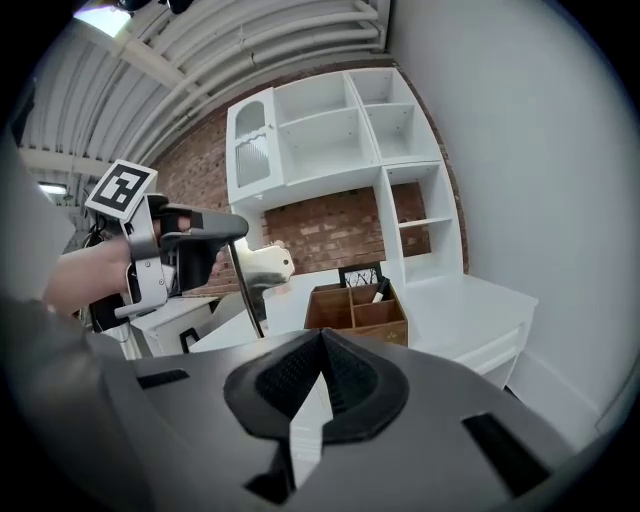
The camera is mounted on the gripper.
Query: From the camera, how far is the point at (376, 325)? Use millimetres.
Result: It's roughly 244 millimetres from the lens.
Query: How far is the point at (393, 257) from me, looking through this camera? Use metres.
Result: 0.649 metres, roughly.
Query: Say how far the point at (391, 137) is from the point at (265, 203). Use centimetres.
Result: ~84.7 centimetres
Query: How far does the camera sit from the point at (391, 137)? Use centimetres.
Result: It's about 73.3 centimetres away.
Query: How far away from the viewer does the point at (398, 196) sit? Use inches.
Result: Roughly 32.3 inches.
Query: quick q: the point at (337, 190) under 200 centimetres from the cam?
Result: Yes.
